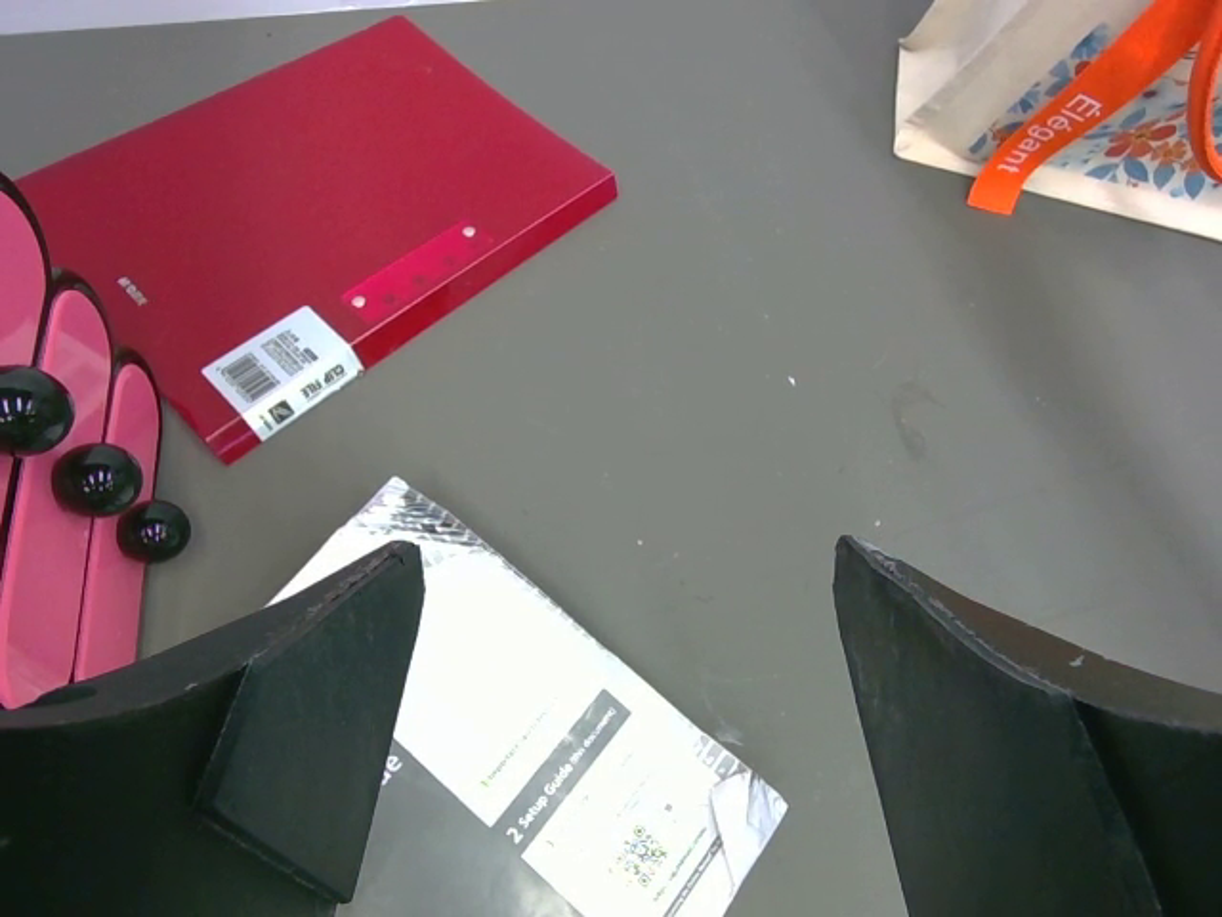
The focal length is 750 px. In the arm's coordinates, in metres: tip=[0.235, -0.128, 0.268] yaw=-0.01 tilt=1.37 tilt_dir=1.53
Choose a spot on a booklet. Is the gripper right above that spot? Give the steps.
Booklet: at (575, 763)
Where the gripper would land: (548, 732)
Offset right in the picture ≈ 0.014 m
Offset up in the picture ≈ -0.013 m
Picture right, in the arm's axes = (cos(yaw), sin(yaw)) = (cos(-0.01), sin(-0.01)) = (1.000, -0.010)
Picture up, in the arm's axes = (-sin(yaw), cos(yaw)) = (0.010, 1.000)
Move = offset right · picture right + offset up · picture up = 0.014 · (1.000, -0.010) + (-0.013) · (0.010, 1.000) = (0.014, -0.013) m
Goal = tip + move = (0.235, -0.128) + (0.014, -0.013) = (0.249, -0.141) m
Length of the move = √(0.014² + (-0.013)²) = 0.019 m
Lined up (within 0.02 m)? 0.019 < 0.02, so yes
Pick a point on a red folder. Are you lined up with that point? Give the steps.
Red folder: at (273, 234)
Where the gripper would land: (548, 732)
Offset right in the picture ≈ -0.188 m
Offset up in the picture ≈ 0.289 m
Picture right, in the arm's axes = (cos(yaw), sin(yaw)) = (cos(-0.01), sin(-0.01)) = (1.000, -0.010)
Picture up, in the arm's axes = (-sin(yaw), cos(yaw)) = (0.010, 1.000)
Move = offset right · picture right + offset up · picture up = -0.188 · (1.000, -0.010) + 0.289 · (0.010, 1.000) = (-0.185, 0.291) m
Goal = tip + move = (0.235, -0.128) + (-0.185, 0.291) = (0.050, 0.163) m
Length of the move = √((-0.185)² + 0.291²) = 0.345 m
Lined up (within 0.02 m)? 0.345 ≥ 0.02, so no
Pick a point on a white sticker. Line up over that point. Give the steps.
White sticker: at (291, 367)
Where the gripper would land: (548, 732)
Offset right in the picture ≈ -0.156 m
Offset up in the picture ≈ 0.189 m
Picture right, in the arm's axes = (cos(yaw), sin(yaw)) = (cos(-0.01), sin(-0.01)) = (1.000, -0.010)
Picture up, in the arm's axes = (-sin(yaw), cos(yaw)) = (0.010, 1.000)
Move = offset right · picture right + offset up · picture up = -0.156 · (1.000, -0.010) + 0.189 · (0.010, 1.000) = (-0.154, 0.191) m
Goal = tip + move = (0.235, -0.128) + (-0.154, 0.191) = (0.081, 0.063) m
Length of the move = √((-0.154)² + 0.191²) = 0.245 m
Already lined up (within 0.02 m)? 0.245 ≥ 0.02, so no
